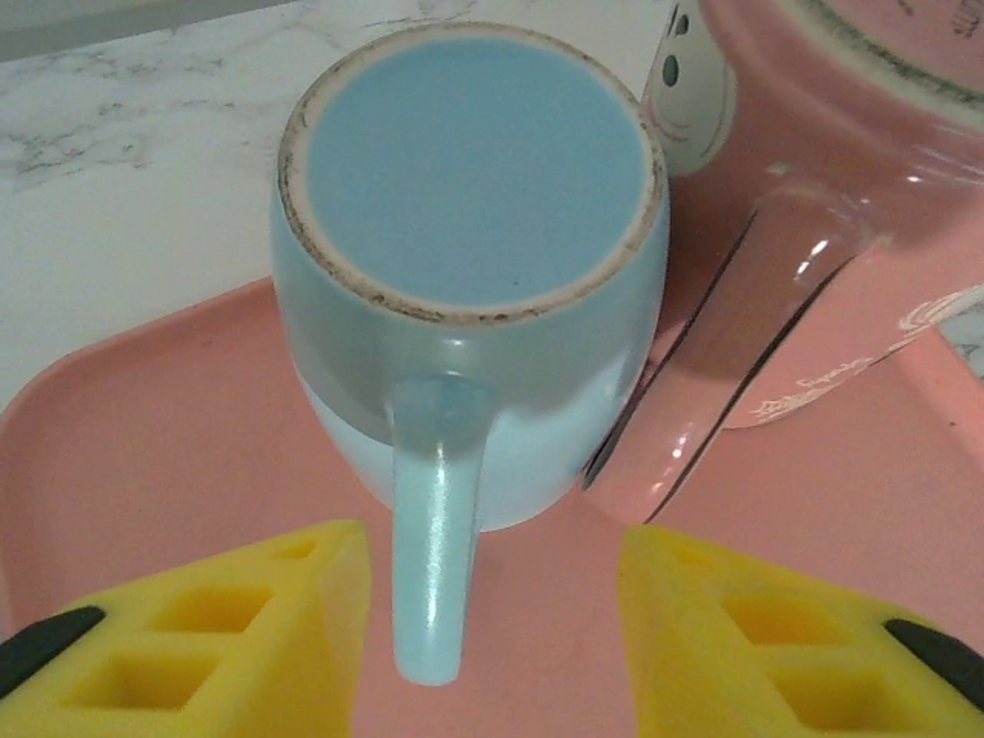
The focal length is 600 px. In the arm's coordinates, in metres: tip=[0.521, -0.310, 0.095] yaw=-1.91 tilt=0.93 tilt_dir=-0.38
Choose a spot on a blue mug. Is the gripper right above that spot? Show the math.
Blue mug: at (469, 199)
Spot straight below the gripper: (480, 585)
Error right in the picture ≈ -0.006 m
Error up in the picture ≈ 0.044 m
Picture right, in the arm's axes = (cos(yaw), sin(yaw)) = (cos(-1.91), sin(-1.91)) = (-0.333, -0.943)
Picture up, in the arm's axes = (-sin(yaw), cos(yaw)) = (0.943, -0.333)
Move = error right × picture right + error up × picture up = -0.006 × (-0.333, -0.943) + 0.044 × (0.943, -0.333) = (0.043, -0.009) m
New position = tip + move = (0.521, -0.310) + (0.043, -0.009) = (0.564, -0.319) m
Distance to move = √(0.043² + (-0.009)²) = 0.044 m
Lined up (within 0.02 m)? 0.044 ≥ 0.02, so no
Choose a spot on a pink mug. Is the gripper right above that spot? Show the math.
Pink mug: at (818, 123)
Spot straight below the gripper: (480, 585)
Error right in the picture ≈ 0.044 m
Error up in the picture ≈ 0.056 m
Picture right, in the arm's axes = (cos(yaw), sin(yaw)) = (cos(-1.91), sin(-1.91)) = (-0.333, -0.943)
Picture up, in the arm's axes = (-sin(yaw), cos(yaw)) = (0.943, -0.333)
Move = error right × picture right + error up × picture up = 0.044 × (-0.333, -0.943) + 0.056 × (0.943, -0.333) = (0.038, -0.060) m
New position = tip + move = (0.521, -0.310) + (0.038, -0.060) = (0.559, -0.370) m
Distance to move = √(0.038² + (-0.060)²) = 0.071 m
Lined up (within 0.02 m)? 0.071 ≥ 0.02, so no
